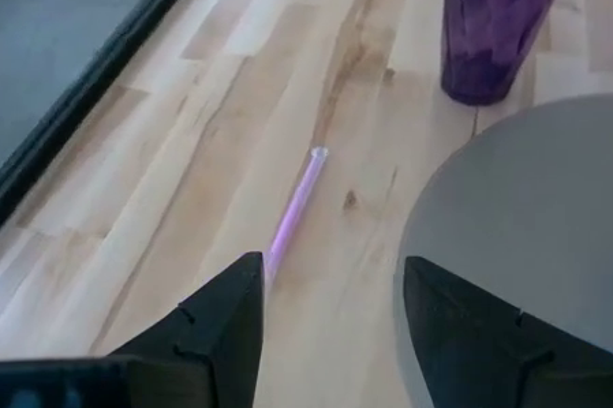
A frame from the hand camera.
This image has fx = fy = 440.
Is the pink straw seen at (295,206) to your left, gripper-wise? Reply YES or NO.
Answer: YES
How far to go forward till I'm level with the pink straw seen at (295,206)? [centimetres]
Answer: About 22.2 centimeters
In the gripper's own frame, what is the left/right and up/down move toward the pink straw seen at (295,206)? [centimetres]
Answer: 1.4 centimeters to the left, 6.9 centimeters down
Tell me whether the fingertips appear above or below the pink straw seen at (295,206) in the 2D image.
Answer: Below
